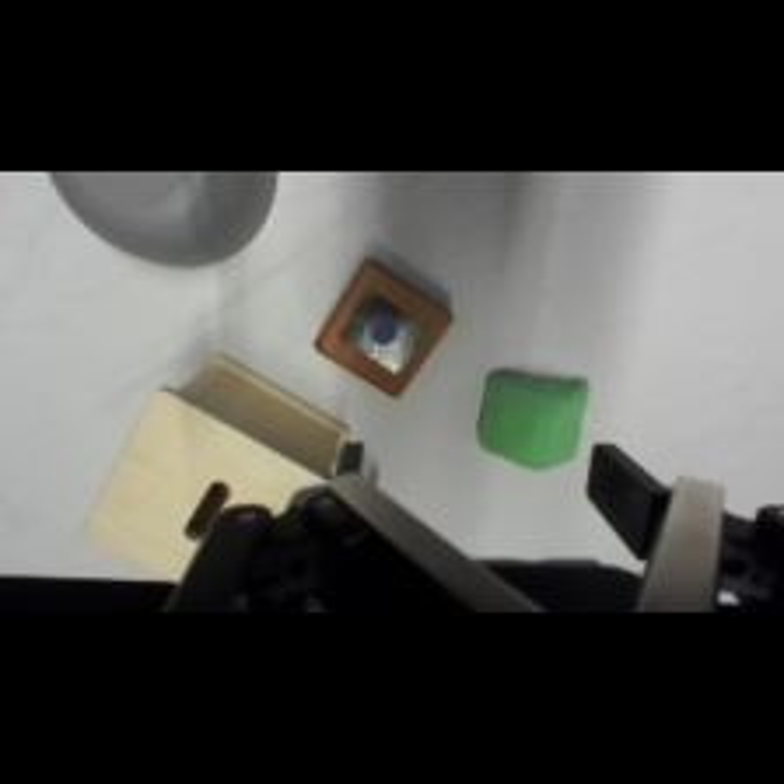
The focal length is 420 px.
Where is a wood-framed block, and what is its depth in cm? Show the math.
Pixel: (383, 330)
Edge pixels: (339, 301), (426, 359)
Span in the image = √((426 - 339)² + (359 - 301)²) = 105 px
True span ≈ 8.9 cm
Depth = focal length · true span / span in the image = 420 · 8.9 / 105 = 35.6 cm
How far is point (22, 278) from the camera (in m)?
0.382
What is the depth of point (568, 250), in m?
0.376
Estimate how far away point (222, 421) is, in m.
0.318
